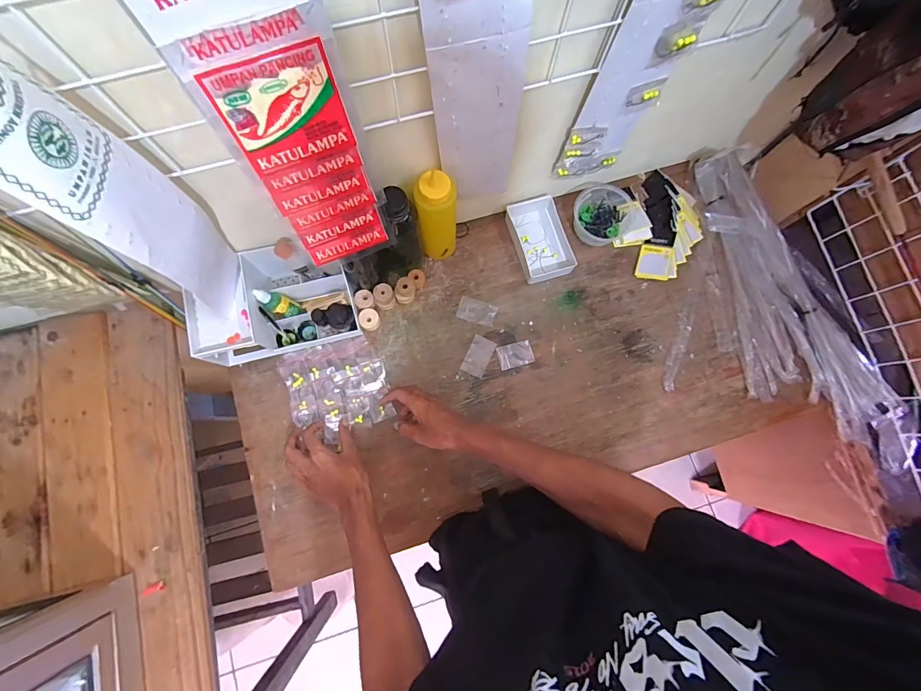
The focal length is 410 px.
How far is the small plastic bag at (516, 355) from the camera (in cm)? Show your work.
Edge pixels: (498, 359), (532, 350)
Real span ≈ 6.1 cm
Apparent span = √((532 - 498)² + (359 - 350)²) = 35 px
Distance = focal length × real span / apparent span = 410 × 6.1 / 35 = 71.5 cm
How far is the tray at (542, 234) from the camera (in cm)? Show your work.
Edge pixels: (526, 200), (554, 278)
Real span ≈ 14.6 cm
Apparent span = √((554 - 526)² + (278 - 200)²) = 83 px
Distance = focal length × real span / apparent span = 410 × 14.6 / 83 = 72.1 cm
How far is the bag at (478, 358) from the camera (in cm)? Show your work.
Edge pixels: (487, 338), (469, 375)
Real span ≈ 6.9 cm
Apparent span = √((487 - 469)² + (375 - 338)²) = 41 px
Distance = focal length × real span / apparent span = 410 × 6.9 / 41 = 69.0 cm
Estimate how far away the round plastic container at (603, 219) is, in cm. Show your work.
Edge pixels: (603, 184), (603, 246)
Real span ≈ 10.8 cm
Apparent span = 246 - 184 = 62 px
Distance = focal length × real span / apparent span = 410 × 10.8 / 62 = 71.4 cm
